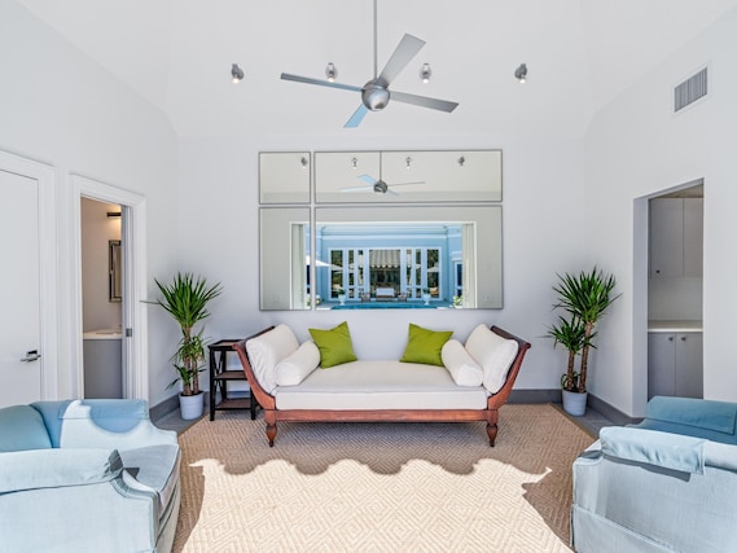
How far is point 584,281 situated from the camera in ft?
11.7

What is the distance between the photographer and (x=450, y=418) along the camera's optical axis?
308 cm

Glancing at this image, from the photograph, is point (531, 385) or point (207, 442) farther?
point (531, 385)

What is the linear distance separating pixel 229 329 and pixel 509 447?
320 cm

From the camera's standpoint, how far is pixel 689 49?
2666 mm

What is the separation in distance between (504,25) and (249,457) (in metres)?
4.42

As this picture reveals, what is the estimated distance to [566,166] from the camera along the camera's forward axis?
4.12 meters

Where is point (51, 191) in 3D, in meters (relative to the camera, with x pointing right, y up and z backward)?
(-2.27, 0.62, -2.74)

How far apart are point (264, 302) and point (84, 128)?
223cm

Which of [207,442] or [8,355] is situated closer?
[8,355]

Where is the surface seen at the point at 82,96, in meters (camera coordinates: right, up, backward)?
(-2.26, 1.43, -3.00)

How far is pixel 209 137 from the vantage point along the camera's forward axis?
4.34 meters

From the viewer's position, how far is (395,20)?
10.8 feet

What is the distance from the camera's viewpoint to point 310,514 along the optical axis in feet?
7.42

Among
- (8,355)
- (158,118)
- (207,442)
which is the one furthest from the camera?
(158,118)

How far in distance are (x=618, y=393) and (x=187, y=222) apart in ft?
16.4

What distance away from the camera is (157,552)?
1.76m

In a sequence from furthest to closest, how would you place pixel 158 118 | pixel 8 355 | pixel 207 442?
pixel 158 118, pixel 207 442, pixel 8 355

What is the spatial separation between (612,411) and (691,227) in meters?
2.06

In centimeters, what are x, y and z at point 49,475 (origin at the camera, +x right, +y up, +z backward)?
(-131, -82, -157)

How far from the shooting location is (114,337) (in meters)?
3.72

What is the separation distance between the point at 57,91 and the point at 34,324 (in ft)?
5.56

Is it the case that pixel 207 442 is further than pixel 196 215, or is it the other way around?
pixel 196 215
